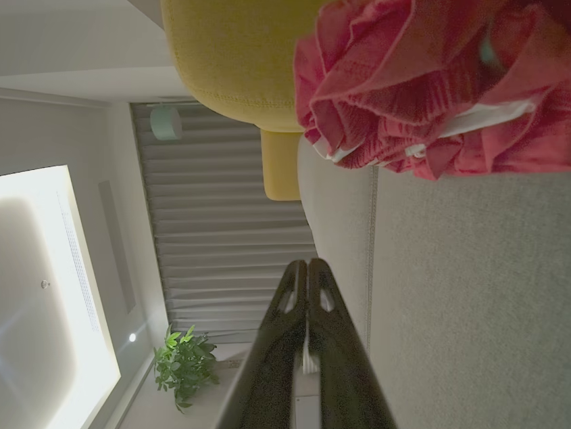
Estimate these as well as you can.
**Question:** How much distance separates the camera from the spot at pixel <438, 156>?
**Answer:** 7.5 in.

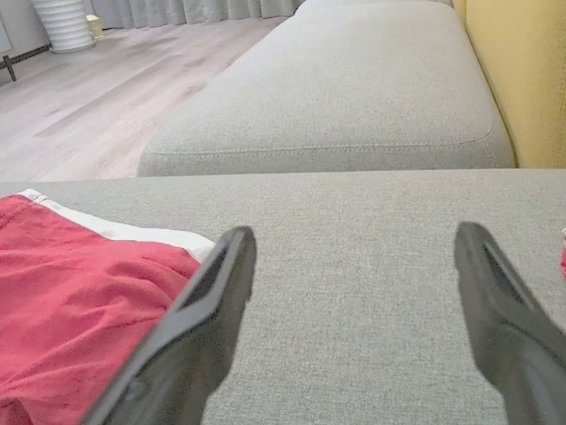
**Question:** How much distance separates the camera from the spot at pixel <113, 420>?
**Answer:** 2.7 in.

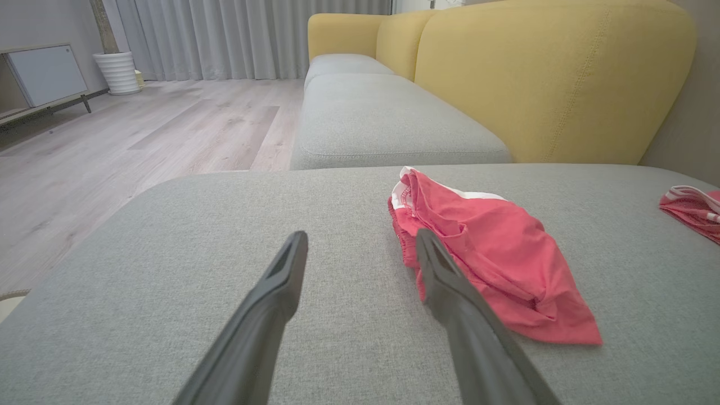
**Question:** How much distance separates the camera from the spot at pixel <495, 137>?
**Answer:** 29.3 in.

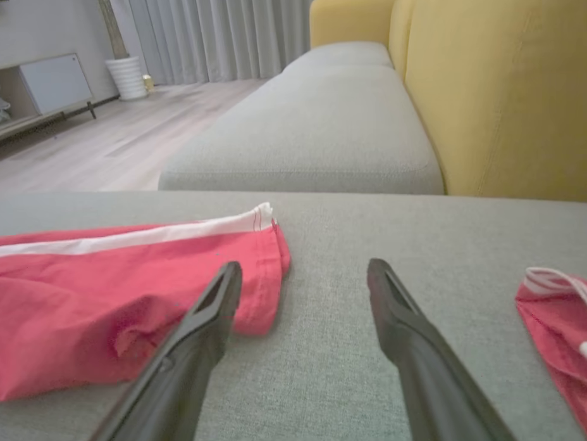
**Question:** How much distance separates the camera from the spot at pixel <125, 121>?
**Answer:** 98.2 in.

